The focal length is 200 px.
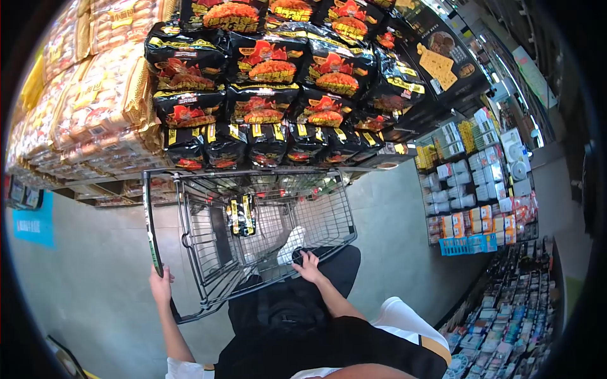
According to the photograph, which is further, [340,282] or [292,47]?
[340,282]

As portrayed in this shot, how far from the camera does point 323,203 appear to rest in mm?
1174

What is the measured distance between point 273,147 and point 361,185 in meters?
1.598

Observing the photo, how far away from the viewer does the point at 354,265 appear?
785 mm

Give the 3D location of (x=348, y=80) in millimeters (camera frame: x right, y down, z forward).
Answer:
(127, -293, 453)

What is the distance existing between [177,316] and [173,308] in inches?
1.15

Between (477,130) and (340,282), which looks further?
(477,130)

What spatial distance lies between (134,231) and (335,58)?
67.36 inches

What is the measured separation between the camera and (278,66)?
397 millimetres

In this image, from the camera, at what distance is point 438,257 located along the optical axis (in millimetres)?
2093

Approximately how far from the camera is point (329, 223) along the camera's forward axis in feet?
3.679

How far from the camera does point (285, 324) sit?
15.33 inches

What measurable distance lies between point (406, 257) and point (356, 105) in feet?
6.937

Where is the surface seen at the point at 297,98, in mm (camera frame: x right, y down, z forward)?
(-10, -265, 524)

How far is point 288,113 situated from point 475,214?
220.6cm

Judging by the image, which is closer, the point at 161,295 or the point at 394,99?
the point at 161,295

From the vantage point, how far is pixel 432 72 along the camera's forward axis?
46.7 cm

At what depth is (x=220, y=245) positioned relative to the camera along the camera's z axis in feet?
2.563

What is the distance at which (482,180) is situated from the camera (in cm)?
142.9

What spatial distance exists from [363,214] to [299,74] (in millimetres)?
1707

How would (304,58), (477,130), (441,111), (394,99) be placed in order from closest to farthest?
(304,58)
(394,99)
(441,111)
(477,130)

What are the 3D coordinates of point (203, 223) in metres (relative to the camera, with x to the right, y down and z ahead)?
(-0.717, 0.256, 1.293)

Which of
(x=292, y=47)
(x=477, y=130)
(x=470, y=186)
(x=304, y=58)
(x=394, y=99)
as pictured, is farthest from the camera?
(x=470, y=186)
